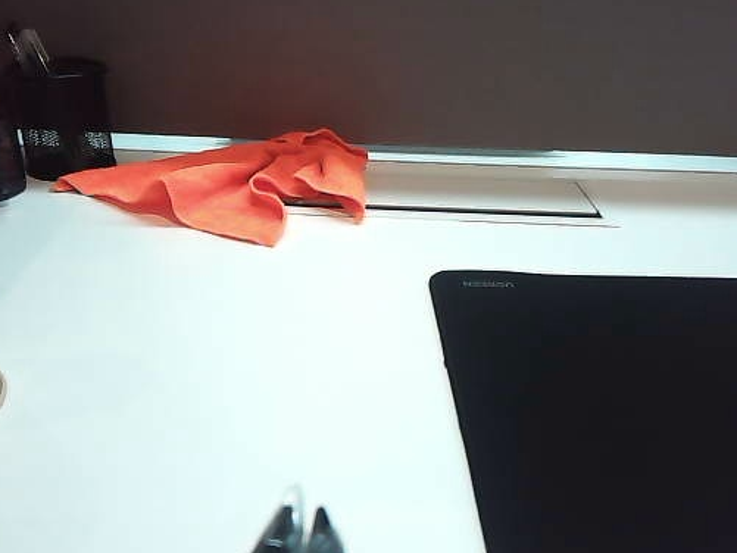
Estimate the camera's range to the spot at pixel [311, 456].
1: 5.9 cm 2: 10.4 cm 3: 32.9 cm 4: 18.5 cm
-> 3
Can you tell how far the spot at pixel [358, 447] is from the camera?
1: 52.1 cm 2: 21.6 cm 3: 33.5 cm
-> 3
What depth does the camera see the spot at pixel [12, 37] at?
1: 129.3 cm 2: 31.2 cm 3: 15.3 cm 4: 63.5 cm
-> 4
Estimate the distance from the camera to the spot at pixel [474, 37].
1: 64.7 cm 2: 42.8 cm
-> 1
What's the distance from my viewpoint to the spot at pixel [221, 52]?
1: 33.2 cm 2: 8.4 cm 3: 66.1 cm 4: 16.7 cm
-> 3
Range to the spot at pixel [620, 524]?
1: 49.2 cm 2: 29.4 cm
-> 2
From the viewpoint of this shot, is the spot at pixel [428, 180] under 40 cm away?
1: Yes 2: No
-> 2
